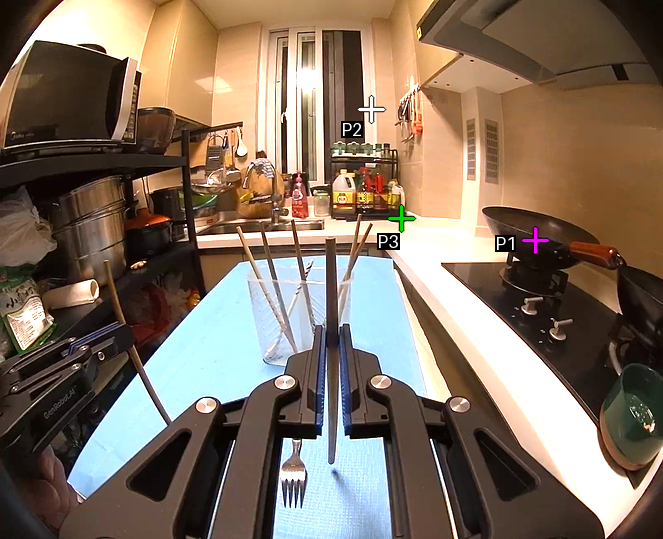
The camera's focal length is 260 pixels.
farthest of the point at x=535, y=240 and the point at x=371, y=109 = the point at x=371, y=109
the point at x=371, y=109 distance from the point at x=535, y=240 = 1.428 m
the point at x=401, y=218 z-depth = 1.328 m
